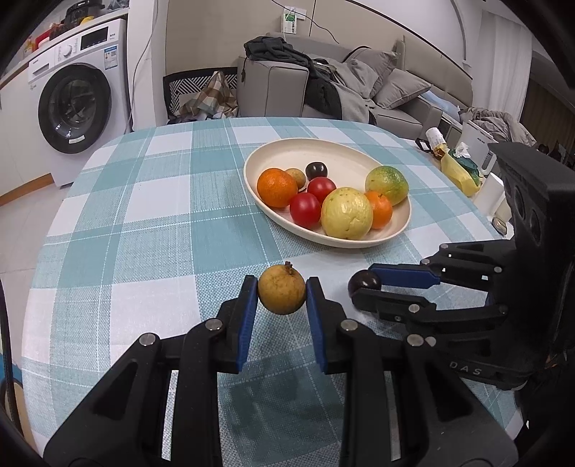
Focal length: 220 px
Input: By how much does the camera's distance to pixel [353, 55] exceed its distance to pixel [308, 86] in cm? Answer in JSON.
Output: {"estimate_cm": 32.0}
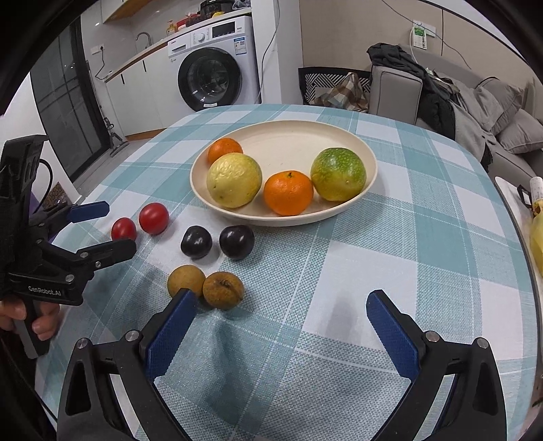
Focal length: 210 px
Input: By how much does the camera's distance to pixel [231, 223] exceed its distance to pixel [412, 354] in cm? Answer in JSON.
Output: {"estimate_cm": 12.7}
